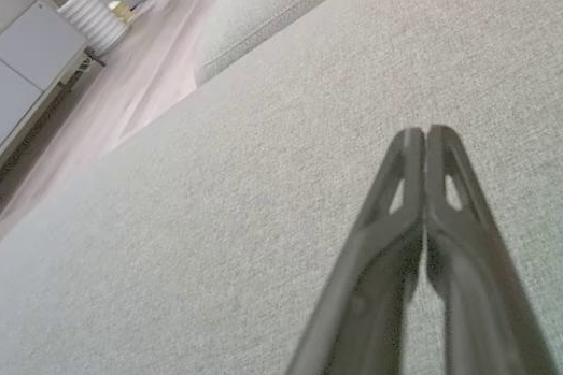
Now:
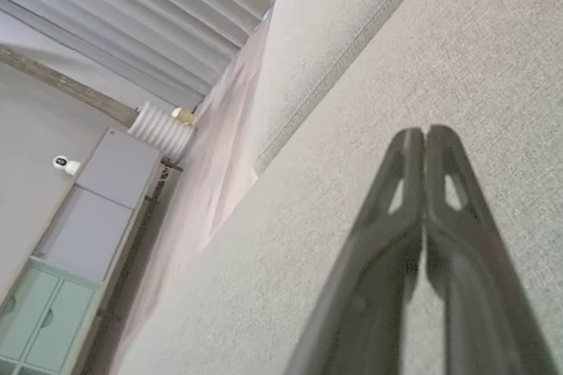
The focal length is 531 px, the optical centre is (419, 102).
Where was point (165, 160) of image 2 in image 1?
[89, 50]
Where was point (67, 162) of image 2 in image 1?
out of view
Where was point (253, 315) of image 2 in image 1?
[177, 212]
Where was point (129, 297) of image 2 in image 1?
[16, 179]
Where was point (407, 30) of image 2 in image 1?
out of view
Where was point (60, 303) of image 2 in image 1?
out of view
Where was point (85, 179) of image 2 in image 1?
out of view
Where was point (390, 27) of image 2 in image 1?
out of view
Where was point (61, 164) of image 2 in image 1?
out of view
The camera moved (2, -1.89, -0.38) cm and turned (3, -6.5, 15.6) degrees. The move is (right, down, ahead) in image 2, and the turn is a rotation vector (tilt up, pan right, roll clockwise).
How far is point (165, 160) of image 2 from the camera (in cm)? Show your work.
In image 1: (89, 50)
Lens distortion: small
With the camera's turn undone = (89, 50) rotated by (-3, 6.5, -15.6) degrees = (169, 157)
Disparity in x = 169 - 165 = 4 px, too small to triangulate
Depth ≈ 343.6 cm
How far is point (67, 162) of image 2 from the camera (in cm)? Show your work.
In image 1: out of view, so can't triangulate
Depth ≈ 292.9 cm
